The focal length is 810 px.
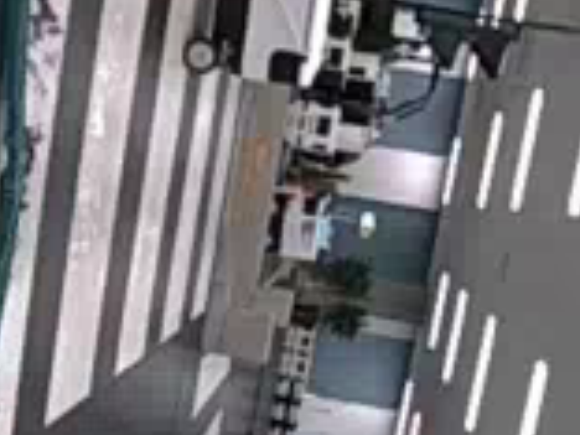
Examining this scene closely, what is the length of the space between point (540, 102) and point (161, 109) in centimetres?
530.2

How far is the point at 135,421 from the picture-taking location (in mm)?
4648

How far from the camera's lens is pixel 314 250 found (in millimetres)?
9259

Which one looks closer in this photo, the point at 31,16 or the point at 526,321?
the point at 31,16

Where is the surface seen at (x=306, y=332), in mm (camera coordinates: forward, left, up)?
(14634, -272, -2106)

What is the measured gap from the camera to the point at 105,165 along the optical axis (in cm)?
334.6

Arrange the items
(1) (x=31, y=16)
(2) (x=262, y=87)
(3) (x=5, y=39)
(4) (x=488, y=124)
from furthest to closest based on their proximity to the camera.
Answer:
(4) (x=488, y=124), (2) (x=262, y=87), (1) (x=31, y=16), (3) (x=5, y=39)

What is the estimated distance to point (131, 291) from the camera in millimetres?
4072

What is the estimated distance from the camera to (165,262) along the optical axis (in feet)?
15.537

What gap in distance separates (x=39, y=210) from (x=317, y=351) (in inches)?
494.34

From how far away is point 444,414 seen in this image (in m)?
10.229

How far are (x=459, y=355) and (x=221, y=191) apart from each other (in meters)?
4.879

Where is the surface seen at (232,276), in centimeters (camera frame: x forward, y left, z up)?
(703.0, 51.7, -52.6)

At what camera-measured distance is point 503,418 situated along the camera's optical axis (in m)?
7.167

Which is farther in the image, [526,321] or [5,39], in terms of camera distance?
[526,321]

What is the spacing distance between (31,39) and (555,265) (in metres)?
5.099

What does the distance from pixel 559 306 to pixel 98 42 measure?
4422 millimetres

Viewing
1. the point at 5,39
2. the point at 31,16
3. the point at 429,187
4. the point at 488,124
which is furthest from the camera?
the point at 429,187

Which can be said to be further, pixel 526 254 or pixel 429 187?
pixel 429 187

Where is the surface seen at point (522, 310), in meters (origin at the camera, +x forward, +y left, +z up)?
(7.386, -2.053, -0.844)

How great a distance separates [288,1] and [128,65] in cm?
117.2

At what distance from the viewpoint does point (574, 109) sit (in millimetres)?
6948

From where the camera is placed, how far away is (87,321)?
134.18 inches
